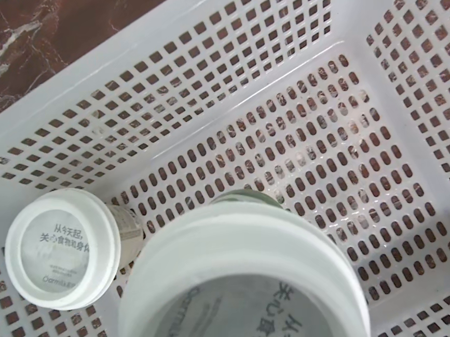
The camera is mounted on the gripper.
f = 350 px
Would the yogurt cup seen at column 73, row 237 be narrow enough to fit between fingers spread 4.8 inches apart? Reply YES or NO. YES.
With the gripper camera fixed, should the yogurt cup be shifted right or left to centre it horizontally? Right.
